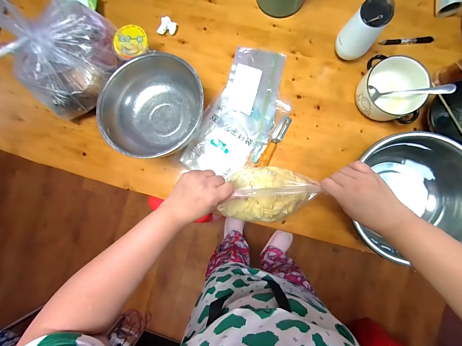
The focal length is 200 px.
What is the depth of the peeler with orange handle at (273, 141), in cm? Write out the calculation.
Edges: (288, 116), (260, 166)
Real span across the view: about 16.2 cm
Apparent span = sqrt((288 - 260)^2 + (166 - 116)^2) = 57 px
Distance = focal length * real span / apparent span = 200 * 16.2 / 57 = 56.8 cm
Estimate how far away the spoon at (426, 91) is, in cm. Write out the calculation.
Edges: (368, 93), (455, 91)
Real span across the view: about 22.1 cm
Apparent span = sqrt((455 - 368)^2 + (93 - 91)^2) = 87 px
Distance = focal length * real span / apparent span = 200 * 22.1 / 87 = 50.8 cm
